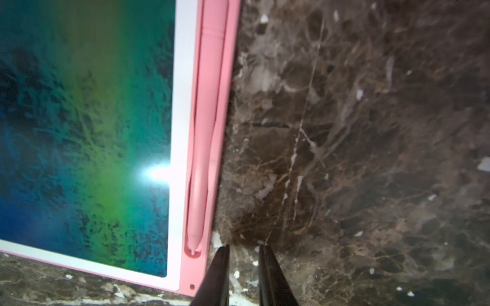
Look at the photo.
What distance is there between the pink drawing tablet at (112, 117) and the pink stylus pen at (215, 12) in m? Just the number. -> 0.064
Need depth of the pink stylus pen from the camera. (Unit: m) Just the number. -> 0.067
